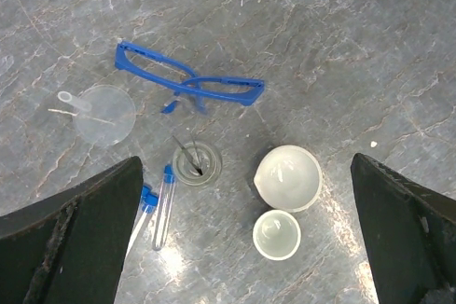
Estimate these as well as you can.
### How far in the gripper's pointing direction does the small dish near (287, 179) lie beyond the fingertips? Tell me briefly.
0.107 metres ahead.

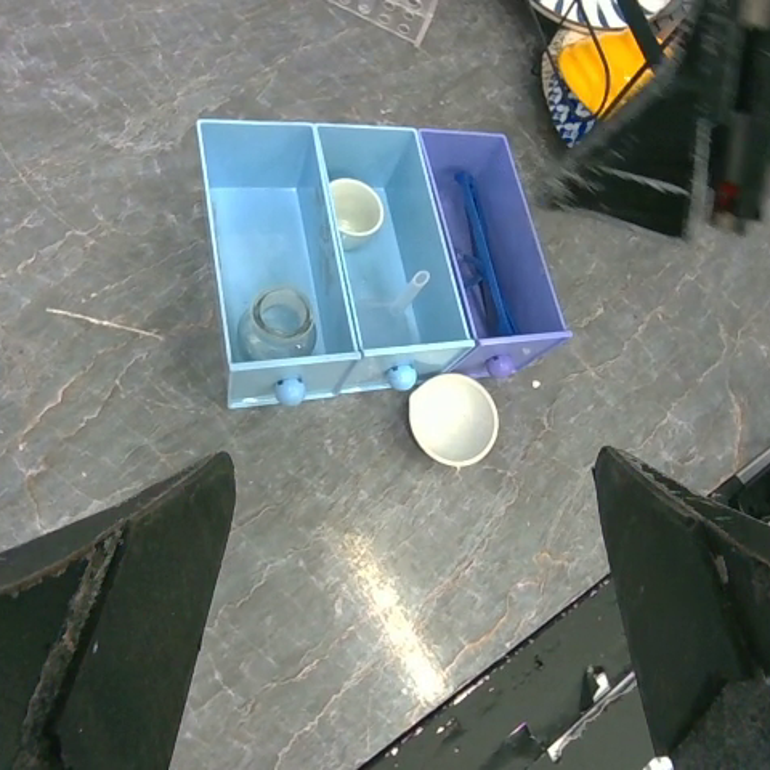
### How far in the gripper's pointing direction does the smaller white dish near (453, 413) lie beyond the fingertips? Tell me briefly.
0.188 metres ahead.

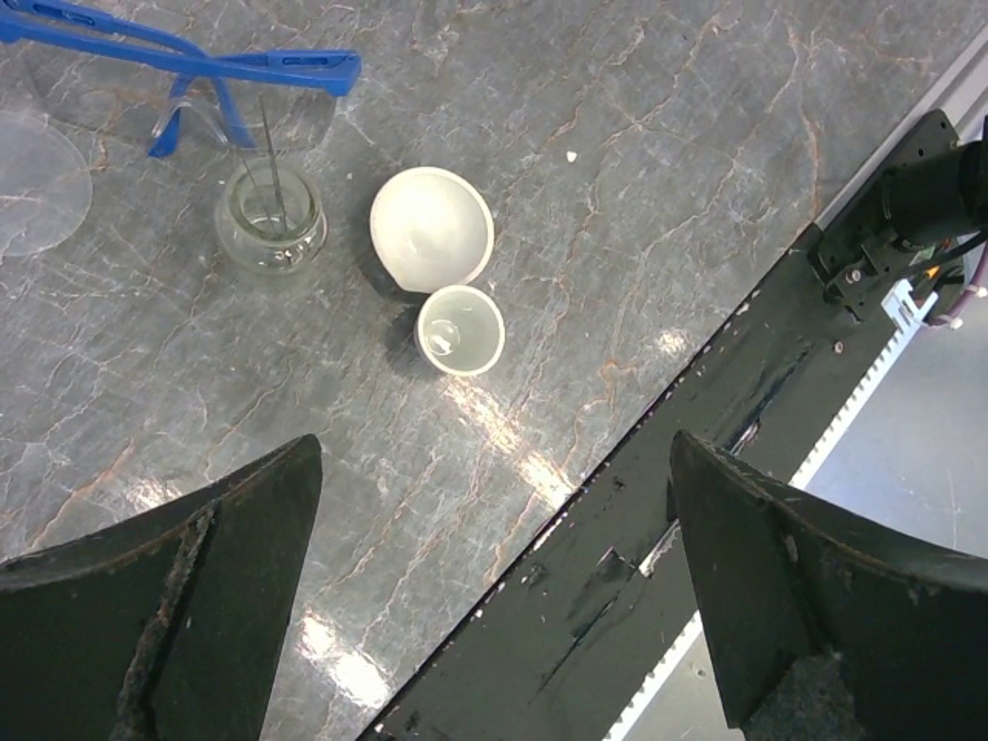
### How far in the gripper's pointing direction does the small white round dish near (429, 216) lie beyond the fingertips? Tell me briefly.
0.185 metres ahead.

